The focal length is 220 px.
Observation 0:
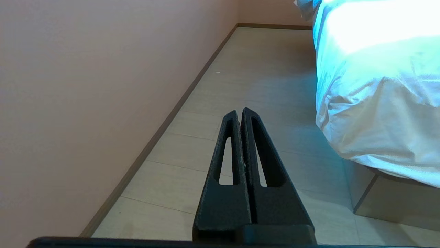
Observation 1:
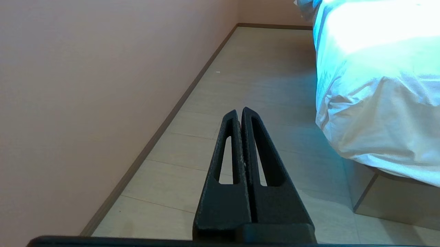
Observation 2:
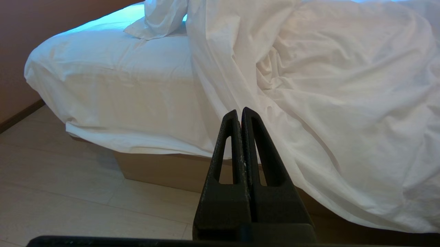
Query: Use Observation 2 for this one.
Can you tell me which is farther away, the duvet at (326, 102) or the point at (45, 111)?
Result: point at (45, 111)
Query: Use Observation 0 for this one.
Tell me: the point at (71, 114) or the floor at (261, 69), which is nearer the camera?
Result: point at (71, 114)
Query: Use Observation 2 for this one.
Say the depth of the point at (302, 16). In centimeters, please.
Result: 61.1
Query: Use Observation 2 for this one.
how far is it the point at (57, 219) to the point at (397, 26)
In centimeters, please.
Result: 122.2
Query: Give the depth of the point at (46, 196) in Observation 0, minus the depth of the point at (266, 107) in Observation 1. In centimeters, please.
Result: -74.9
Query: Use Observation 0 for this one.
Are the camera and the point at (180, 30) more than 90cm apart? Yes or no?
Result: Yes
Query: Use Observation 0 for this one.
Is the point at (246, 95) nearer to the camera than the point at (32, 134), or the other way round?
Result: point at (32, 134)
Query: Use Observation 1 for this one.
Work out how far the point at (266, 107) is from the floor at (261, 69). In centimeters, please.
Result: 52.3
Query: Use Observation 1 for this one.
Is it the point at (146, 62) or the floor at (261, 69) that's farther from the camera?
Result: floor at (261, 69)
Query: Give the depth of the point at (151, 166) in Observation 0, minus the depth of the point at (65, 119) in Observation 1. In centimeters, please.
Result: 38.5
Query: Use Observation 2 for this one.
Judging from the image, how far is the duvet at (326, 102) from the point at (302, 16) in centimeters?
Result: 35.4
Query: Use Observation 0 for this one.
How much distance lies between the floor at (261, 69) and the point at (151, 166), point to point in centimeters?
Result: 114.7
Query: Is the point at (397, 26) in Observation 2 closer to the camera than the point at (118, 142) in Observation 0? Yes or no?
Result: Yes
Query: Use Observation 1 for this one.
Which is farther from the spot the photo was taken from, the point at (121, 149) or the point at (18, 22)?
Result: point at (121, 149)
